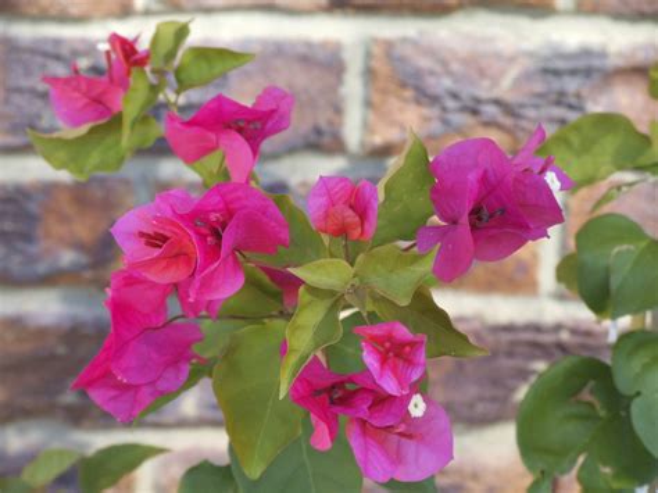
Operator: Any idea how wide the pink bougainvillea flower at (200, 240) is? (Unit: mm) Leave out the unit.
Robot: 57
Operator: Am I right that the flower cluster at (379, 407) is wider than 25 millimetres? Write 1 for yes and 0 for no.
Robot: 1
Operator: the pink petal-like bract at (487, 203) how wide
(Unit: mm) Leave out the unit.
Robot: 59
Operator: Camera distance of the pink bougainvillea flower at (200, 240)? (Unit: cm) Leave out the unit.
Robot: 44.5
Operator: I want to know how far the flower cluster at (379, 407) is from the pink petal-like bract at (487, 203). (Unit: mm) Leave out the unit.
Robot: 80
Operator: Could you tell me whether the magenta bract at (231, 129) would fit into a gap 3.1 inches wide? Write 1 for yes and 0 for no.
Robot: 1
